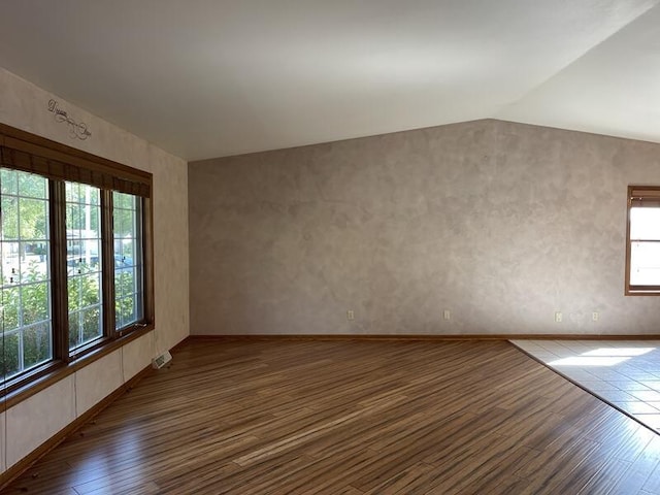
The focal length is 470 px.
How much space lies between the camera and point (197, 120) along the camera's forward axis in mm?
4340

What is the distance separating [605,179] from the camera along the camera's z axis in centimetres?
652

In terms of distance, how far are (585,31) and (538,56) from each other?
1.62 ft

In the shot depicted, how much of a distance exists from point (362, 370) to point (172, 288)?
8.43 feet

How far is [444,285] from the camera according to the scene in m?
6.60

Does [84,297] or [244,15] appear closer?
[244,15]

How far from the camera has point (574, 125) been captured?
6.23m

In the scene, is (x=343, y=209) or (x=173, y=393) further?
(x=343, y=209)

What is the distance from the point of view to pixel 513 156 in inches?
258

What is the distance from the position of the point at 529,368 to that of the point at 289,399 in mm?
2714

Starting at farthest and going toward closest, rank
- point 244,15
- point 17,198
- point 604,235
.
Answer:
point 604,235 → point 17,198 → point 244,15

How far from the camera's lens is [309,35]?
279 cm

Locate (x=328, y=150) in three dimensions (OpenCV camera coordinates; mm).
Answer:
(-21, -1352, 6590)

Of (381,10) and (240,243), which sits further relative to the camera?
(240,243)

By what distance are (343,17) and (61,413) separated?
3.19m

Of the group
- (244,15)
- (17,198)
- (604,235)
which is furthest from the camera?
(604,235)

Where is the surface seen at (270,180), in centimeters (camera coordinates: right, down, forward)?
(-82, -92, 658)

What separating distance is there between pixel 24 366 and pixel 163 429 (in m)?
1.06

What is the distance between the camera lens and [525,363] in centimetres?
538

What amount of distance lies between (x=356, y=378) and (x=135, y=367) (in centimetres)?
218

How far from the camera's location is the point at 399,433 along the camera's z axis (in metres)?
3.48

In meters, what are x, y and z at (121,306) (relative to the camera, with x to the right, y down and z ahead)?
(-2.02, 0.57, 4.60)

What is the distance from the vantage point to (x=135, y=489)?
2.72 metres
